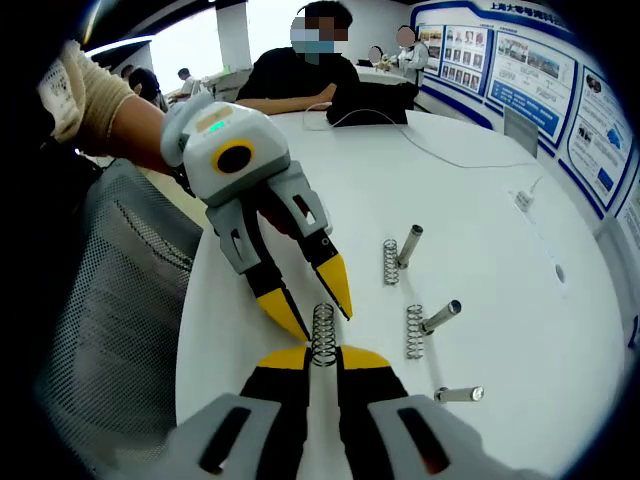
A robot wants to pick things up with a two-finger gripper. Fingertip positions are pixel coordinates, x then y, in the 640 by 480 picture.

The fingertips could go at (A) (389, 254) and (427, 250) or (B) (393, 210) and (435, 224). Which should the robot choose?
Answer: A

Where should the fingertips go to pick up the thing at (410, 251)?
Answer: [[382, 251], [426, 239]]

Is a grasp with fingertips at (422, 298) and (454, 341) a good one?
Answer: Yes

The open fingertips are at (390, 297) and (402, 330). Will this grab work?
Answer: No

